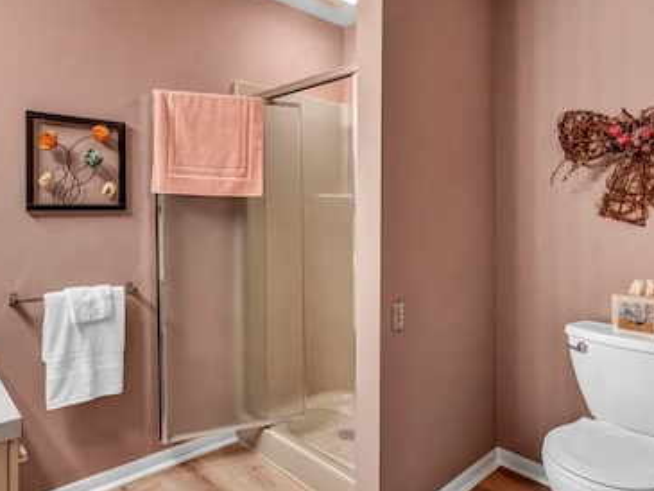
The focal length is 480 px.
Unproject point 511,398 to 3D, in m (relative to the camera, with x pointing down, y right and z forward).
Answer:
(0.73, 0.89, 2.50)

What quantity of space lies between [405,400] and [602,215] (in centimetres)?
115

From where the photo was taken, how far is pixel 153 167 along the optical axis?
2.11 meters

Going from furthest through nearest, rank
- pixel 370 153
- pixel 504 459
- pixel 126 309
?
pixel 504 459
pixel 126 309
pixel 370 153

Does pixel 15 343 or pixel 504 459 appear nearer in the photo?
pixel 15 343

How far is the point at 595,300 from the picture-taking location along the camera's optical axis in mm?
2197

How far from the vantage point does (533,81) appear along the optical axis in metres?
2.29

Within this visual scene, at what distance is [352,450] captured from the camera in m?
2.41

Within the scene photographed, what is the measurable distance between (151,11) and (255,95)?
2.01 ft

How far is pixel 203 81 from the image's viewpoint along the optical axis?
2.30m

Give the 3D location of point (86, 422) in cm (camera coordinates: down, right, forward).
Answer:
(75, -104, 206)

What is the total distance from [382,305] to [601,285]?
104cm

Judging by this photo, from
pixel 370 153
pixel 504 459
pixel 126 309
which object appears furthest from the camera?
pixel 504 459

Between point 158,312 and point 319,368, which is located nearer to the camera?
point 158,312

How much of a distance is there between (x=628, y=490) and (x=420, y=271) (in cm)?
90

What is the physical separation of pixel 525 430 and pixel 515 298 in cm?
63

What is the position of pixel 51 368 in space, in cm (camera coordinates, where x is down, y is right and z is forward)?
(48, -110, 187)

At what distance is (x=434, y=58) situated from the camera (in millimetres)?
1981

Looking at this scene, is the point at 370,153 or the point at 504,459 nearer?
the point at 370,153

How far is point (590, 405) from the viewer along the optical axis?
6.64 feet

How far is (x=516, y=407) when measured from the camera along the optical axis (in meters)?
2.49

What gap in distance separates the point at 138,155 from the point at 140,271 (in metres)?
0.54

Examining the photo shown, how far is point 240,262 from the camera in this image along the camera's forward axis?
2.48 meters
